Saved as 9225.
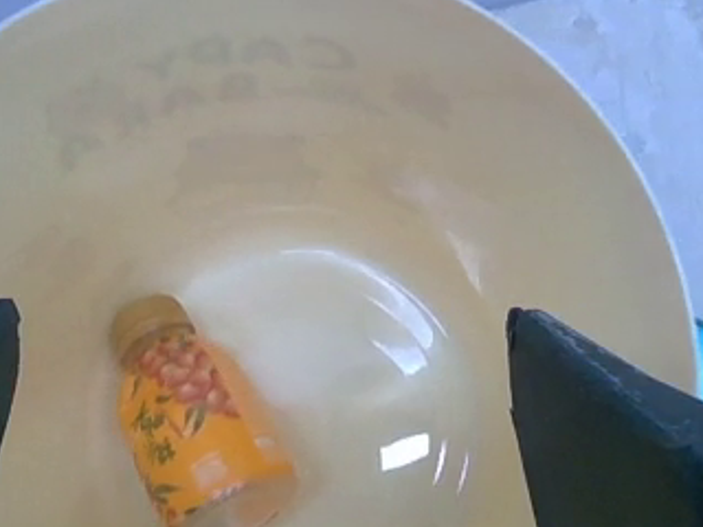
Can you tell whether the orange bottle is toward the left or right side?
left
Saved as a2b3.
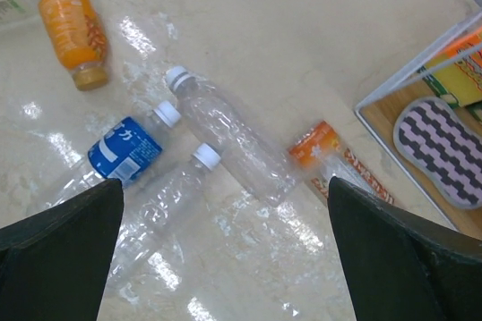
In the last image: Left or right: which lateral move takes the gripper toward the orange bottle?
left
